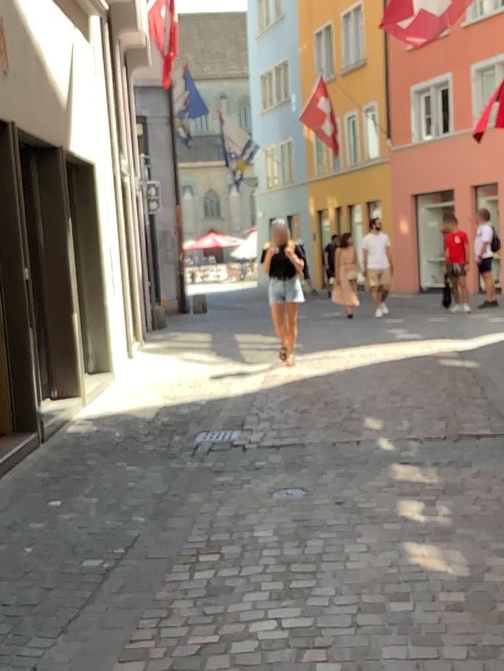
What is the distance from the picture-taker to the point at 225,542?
4.80 m

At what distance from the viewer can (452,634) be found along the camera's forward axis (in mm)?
3505

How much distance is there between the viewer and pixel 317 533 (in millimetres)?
4850

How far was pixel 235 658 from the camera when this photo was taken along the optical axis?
3.42 meters

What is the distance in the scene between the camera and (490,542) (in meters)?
4.52

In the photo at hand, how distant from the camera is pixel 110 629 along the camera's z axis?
3.78m

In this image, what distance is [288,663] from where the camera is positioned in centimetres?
335
